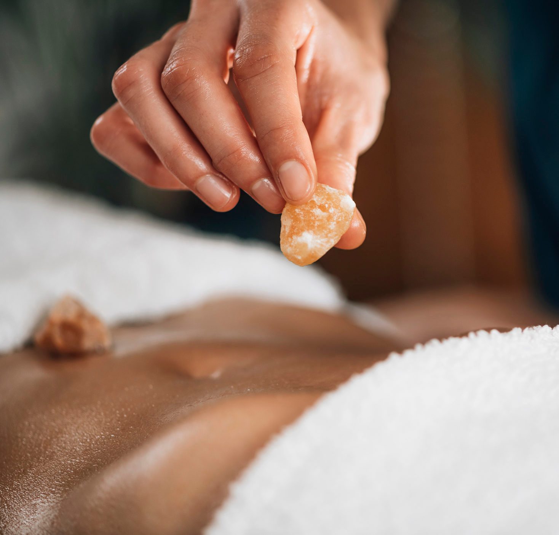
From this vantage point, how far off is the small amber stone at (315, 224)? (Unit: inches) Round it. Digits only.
10
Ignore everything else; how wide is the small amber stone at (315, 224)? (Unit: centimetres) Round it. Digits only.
2
